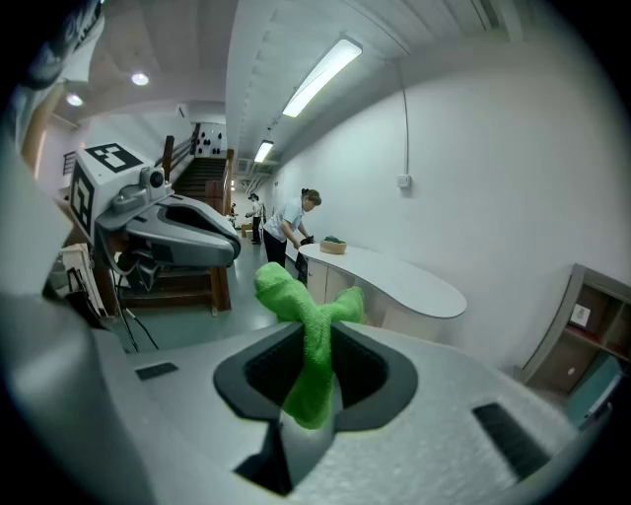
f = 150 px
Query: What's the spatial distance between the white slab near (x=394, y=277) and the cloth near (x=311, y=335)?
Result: 76 centimetres
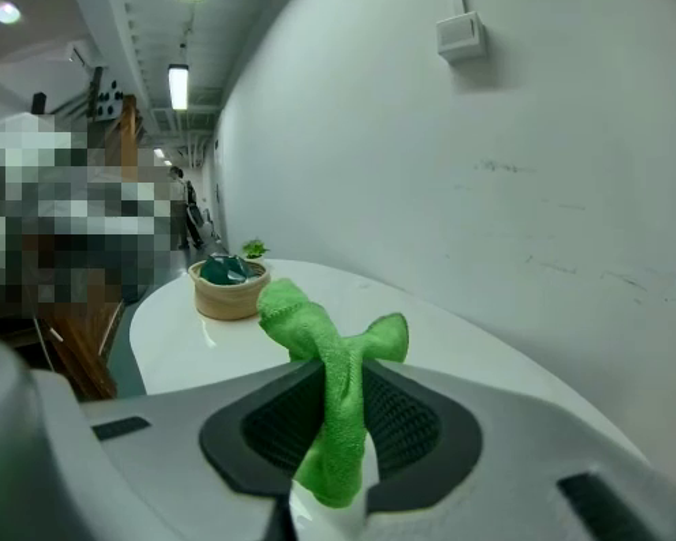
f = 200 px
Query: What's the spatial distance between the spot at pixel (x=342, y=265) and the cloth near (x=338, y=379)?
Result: 62 centimetres
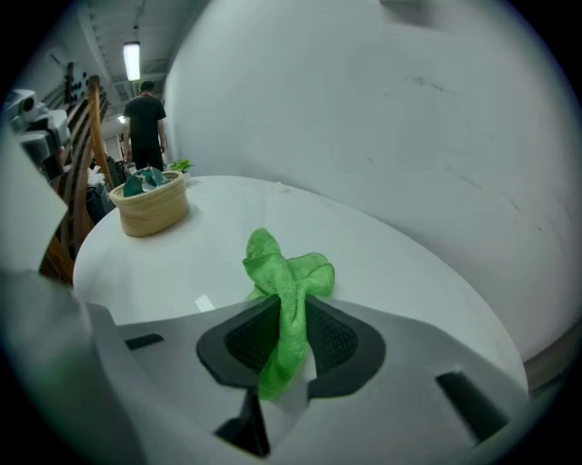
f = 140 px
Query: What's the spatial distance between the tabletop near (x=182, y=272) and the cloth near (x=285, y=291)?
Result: 15 centimetres
